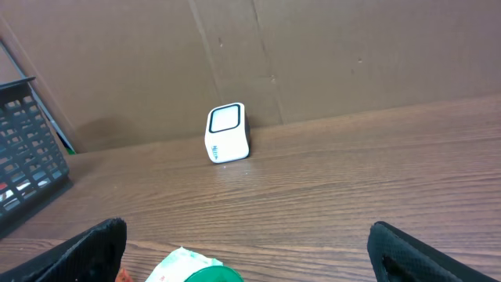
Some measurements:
The three-part move needed to put the fingertips on the pale green crinkled plastic packet at (183, 262) is 7 cm to the left, 18 cm down and 13 cm forward.
